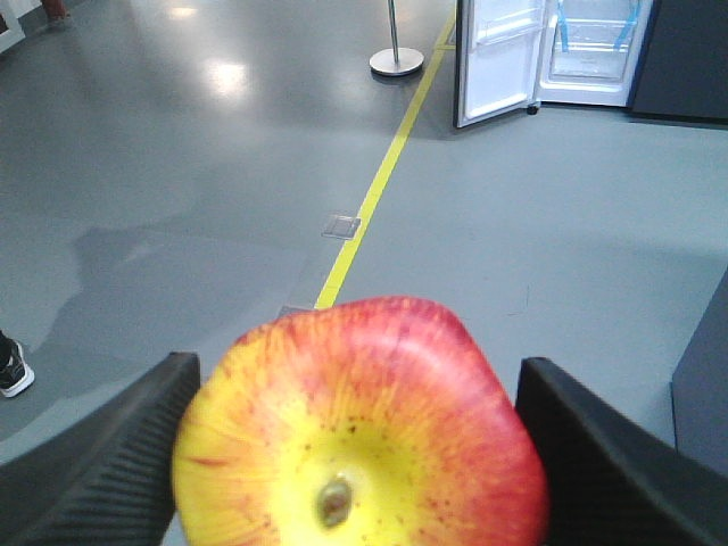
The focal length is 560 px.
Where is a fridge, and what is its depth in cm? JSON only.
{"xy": [527, 54], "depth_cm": 219.0}
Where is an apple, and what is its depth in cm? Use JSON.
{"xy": [357, 423], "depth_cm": 10.0}
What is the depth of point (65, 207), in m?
2.224
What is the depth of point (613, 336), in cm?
153.8
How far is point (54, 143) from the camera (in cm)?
259.6
